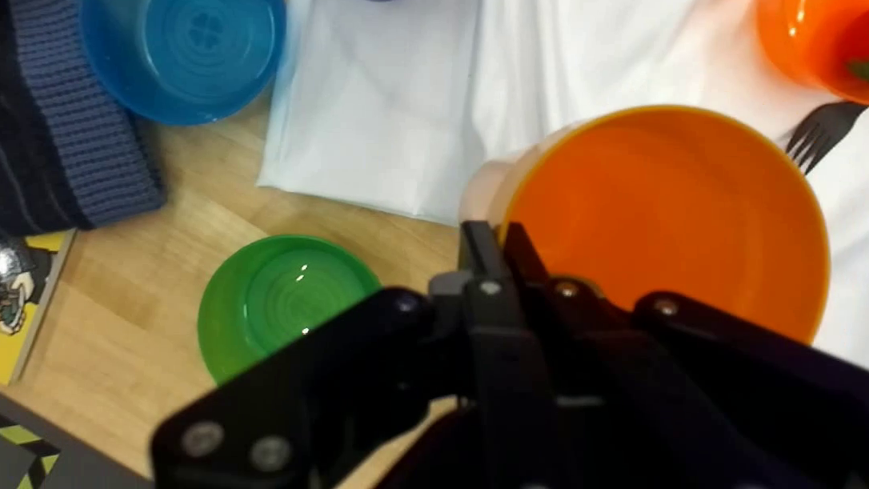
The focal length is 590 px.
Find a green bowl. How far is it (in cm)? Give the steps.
Position in the image: (290, 279)
Edge pixels: (198, 336), (343, 249)
Span in the image = √((343 − 198)² + (336 − 249)²) = 169 px
Actual span ≈ 10.3 cm
Depth = focal length × actual span ÷ span in the image = 590 × 10.3 ÷ 169 = 36.0 cm
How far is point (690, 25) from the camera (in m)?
0.362
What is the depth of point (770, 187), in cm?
17.9
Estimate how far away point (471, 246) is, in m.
0.152
